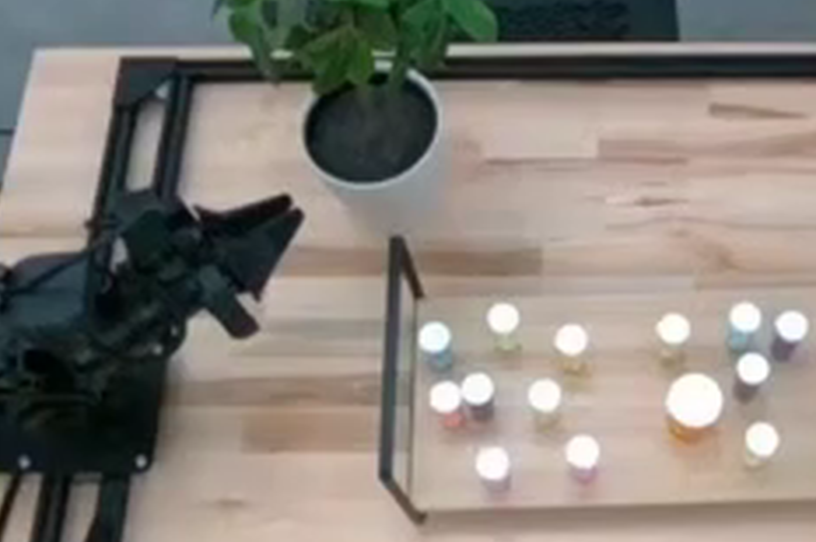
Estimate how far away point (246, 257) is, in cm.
88.3
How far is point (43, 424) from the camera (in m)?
0.93
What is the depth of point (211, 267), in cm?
82.9
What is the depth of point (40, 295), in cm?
78.1
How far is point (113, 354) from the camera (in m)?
0.86
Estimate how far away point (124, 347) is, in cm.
86.2
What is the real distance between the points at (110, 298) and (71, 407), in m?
0.12
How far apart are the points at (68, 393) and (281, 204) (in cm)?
22.7
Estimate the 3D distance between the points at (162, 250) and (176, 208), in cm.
8.5
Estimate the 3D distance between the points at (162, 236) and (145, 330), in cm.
7.8
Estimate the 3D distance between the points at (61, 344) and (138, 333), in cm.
6.3
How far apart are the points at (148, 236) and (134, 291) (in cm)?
4.7
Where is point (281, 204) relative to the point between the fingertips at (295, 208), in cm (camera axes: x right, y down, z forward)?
-1.4, -0.3, 0.9
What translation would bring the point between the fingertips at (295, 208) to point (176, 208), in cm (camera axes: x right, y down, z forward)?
-10.1, 0.0, 0.8
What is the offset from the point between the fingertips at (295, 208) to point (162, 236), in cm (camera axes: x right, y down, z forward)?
-8.3, 2.2, -7.1
